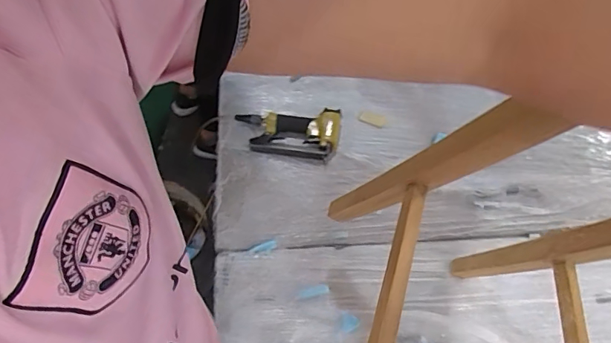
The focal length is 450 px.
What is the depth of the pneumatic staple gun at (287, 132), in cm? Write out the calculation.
Edges: (234, 118), (341, 112)
Actual span ≈ 24.3 cm
Span in the image = √((341 − 234)² + (118 − 112)²) = 107 px
Depth = focal length × actual span ÷ span in the image = 450 × 24.3 ÷ 107 = 102.2 cm
